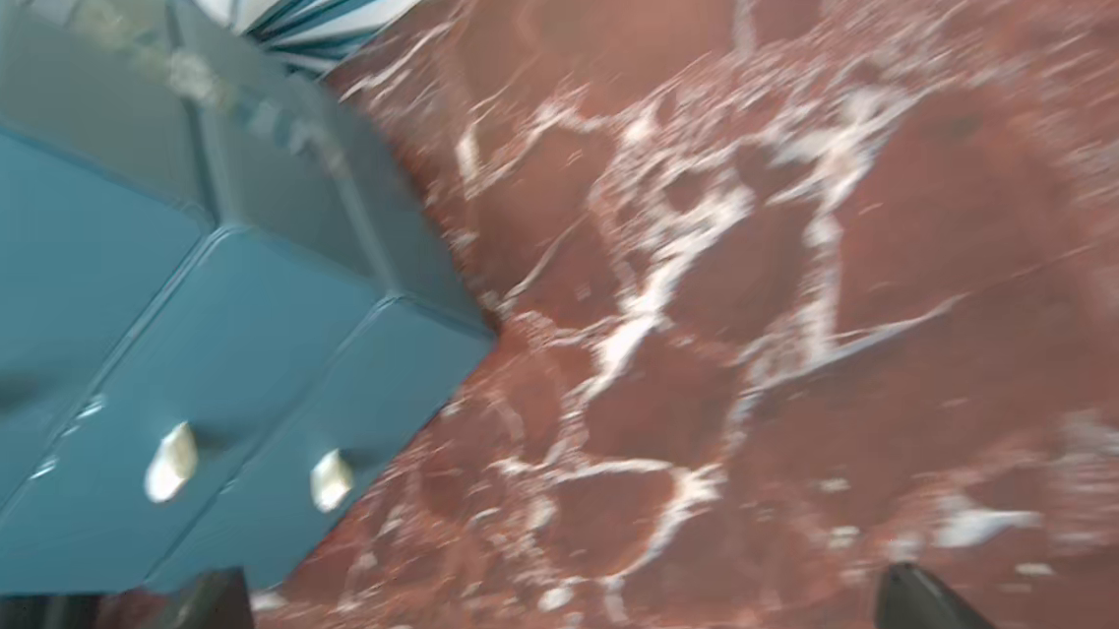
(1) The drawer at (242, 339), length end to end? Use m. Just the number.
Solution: 0.171
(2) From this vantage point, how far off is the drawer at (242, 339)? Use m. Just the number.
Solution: 0.256
